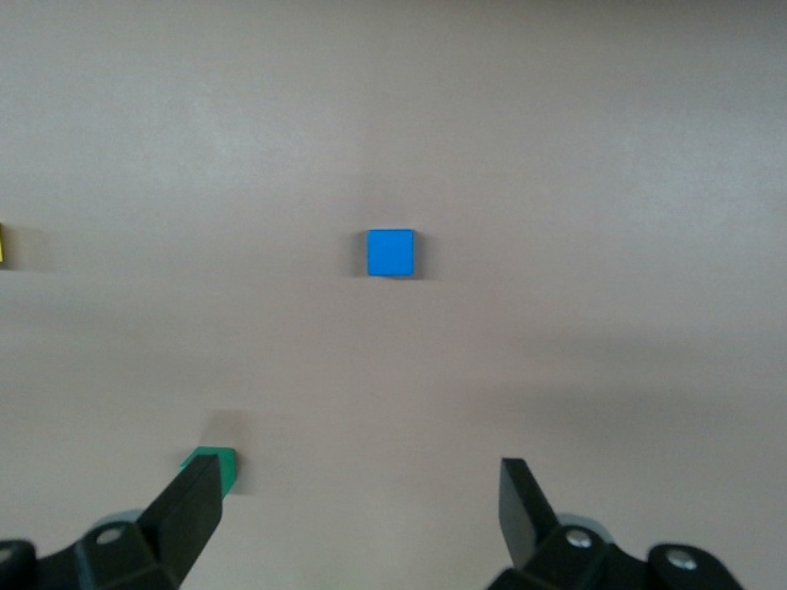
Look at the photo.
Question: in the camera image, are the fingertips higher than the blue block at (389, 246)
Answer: No

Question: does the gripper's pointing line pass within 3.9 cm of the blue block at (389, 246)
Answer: No

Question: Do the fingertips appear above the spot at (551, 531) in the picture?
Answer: Yes

